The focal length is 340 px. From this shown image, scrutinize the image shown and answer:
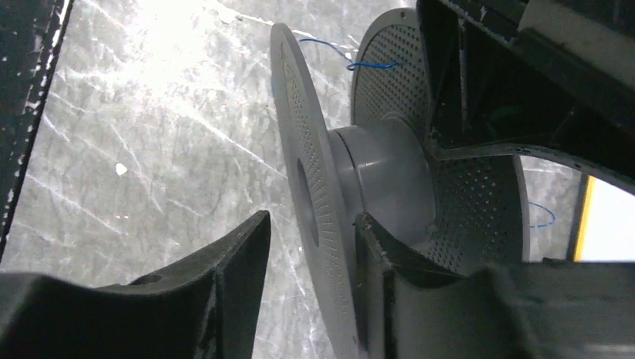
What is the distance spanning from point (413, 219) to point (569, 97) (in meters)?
0.11

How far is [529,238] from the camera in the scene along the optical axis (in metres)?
0.13

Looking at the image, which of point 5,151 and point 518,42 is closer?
point 518,42

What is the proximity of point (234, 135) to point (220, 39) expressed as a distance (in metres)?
0.09

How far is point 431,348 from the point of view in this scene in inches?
2.16

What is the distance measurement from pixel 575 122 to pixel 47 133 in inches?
14.67

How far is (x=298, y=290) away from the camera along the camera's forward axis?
0.33 metres

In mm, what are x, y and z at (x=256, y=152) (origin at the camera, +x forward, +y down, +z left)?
(328, -26, 60)

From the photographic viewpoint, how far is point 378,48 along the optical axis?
0.648 ft

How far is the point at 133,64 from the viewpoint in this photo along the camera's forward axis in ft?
1.02

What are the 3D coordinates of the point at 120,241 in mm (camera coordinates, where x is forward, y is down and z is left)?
(306, 56, 179)

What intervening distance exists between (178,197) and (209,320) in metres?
0.26

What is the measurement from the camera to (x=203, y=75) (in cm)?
32.1

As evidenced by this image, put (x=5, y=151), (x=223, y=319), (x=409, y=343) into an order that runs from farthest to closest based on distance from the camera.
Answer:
(x=5, y=151) > (x=223, y=319) > (x=409, y=343)

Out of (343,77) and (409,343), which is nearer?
(409,343)

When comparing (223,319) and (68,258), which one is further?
(68,258)

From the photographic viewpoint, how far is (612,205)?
351mm

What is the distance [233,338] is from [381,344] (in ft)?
0.14

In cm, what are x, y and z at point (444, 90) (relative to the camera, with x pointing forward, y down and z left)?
(13.3, -3.6, -5.1)

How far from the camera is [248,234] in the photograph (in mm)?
114

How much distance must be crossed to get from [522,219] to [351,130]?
0.317 ft

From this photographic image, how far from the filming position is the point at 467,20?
0.302 ft

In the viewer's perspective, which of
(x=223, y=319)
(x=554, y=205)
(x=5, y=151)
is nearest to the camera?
(x=223, y=319)
